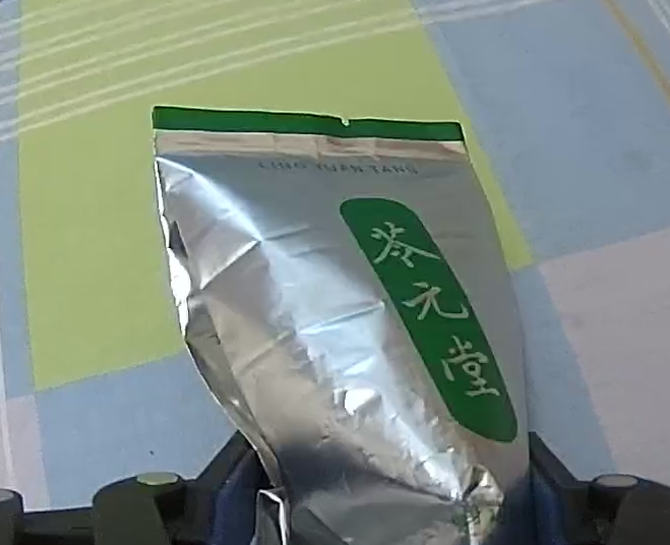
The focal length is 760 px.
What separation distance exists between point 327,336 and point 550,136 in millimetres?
128

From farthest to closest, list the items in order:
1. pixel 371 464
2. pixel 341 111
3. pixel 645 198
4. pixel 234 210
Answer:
pixel 341 111, pixel 645 198, pixel 234 210, pixel 371 464

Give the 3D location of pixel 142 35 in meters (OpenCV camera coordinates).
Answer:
(-0.070, -0.084, 0.257)

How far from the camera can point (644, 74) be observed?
0.761ft

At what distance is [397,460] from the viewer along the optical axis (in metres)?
0.12

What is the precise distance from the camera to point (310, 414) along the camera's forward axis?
124 mm

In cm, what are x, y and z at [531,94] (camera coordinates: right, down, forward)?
(6.2, -5.7, 23.1)

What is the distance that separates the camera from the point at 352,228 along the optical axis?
0.469ft

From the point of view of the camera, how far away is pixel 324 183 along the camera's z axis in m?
0.15

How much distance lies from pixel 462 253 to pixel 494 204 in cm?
7.4

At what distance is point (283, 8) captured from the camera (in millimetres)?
256

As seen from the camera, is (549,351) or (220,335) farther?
(549,351)

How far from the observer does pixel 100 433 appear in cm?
19.6

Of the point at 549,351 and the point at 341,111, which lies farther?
the point at 341,111

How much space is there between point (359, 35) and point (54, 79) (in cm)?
10.9

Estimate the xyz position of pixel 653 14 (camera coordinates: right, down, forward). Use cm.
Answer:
(11.2, -9.2, 24.3)

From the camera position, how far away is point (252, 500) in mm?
125

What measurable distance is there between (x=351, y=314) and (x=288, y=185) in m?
0.03

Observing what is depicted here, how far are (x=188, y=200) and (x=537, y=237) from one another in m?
0.11

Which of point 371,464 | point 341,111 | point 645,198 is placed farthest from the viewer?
point 341,111

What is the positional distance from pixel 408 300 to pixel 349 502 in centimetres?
3.7

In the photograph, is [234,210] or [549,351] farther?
[549,351]

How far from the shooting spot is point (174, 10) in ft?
0.86
